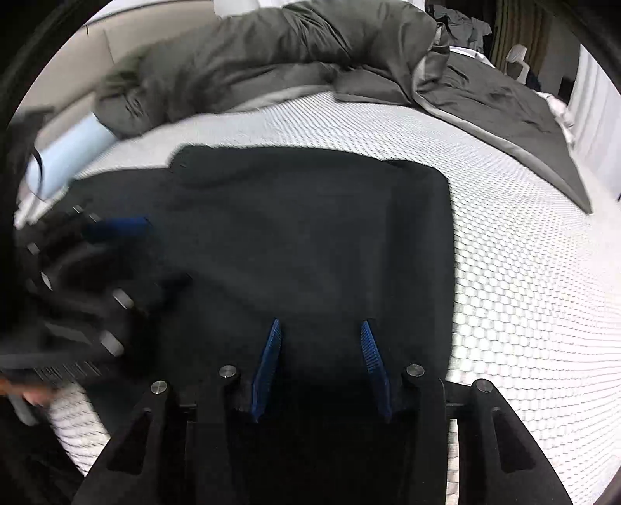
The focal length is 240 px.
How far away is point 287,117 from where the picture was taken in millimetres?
387

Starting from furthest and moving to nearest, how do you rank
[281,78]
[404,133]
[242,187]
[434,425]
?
[281,78] > [404,133] > [242,187] > [434,425]

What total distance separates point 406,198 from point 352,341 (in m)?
0.126

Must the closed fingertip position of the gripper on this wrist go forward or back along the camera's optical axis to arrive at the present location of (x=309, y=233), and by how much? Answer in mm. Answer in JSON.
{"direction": "forward", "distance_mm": 33}

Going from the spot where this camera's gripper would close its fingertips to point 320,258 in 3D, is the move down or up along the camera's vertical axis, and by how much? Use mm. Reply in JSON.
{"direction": "up", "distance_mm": 41}

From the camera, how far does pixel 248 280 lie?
14.6cm

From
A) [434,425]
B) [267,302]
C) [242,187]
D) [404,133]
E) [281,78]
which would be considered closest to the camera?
[434,425]

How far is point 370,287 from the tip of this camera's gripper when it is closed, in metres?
0.040

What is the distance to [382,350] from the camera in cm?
8.8

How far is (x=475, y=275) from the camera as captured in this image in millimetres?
176

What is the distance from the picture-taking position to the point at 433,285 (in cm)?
14.2

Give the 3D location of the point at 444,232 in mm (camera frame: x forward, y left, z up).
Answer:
(167, -99, 25)

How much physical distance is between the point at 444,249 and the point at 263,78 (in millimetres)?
573

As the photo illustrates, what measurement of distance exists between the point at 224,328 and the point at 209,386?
72 millimetres

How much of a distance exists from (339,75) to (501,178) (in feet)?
1.539

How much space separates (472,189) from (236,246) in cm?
27.7

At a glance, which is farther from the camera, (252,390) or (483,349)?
(483,349)

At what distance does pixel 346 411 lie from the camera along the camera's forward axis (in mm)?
103

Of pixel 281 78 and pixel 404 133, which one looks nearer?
pixel 404 133

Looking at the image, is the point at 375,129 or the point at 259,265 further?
the point at 375,129

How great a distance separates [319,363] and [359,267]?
0.064m

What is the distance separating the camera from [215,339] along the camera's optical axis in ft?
0.416

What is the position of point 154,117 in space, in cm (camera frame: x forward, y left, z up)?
(44.7, 44.7, 40.5)

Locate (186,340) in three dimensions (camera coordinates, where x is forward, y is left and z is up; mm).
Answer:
(125, 80, -46)

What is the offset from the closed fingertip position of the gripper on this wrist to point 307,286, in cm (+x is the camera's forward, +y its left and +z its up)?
(1.3, 0.7, 2.4)

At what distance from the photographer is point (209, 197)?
0.608ft

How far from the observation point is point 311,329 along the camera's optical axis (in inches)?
5.03
